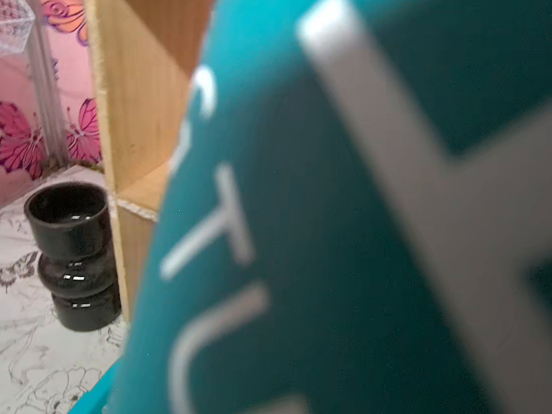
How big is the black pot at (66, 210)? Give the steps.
Actual size ≈ 19.2 cm
Edges: (62, 183), (85, 330)
Apparent size = √((85 − 62)² + (330 − 183)²) = 149 px
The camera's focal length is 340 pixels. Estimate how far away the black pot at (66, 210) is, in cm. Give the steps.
Depth = focal length × actual size / apparent size = 340 × 19.2 / 149 = 43.8 cm
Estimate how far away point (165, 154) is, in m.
0.435
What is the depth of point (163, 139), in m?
0.421
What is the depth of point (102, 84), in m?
0.312
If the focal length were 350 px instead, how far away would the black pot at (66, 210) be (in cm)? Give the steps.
Depth = focal length × actual size / apparent size = 350 × 19.2 / 149 = 45.1 cm
